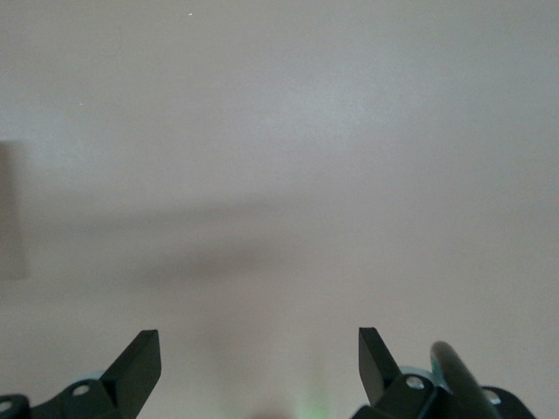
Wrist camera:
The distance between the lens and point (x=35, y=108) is 58cm.
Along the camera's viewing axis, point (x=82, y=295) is 64cm out.
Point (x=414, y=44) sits 56cm from the camera.
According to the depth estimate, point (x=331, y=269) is 63cm from the camera.
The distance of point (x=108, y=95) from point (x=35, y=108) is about 13cm.
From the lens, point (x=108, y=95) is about 57cm away.
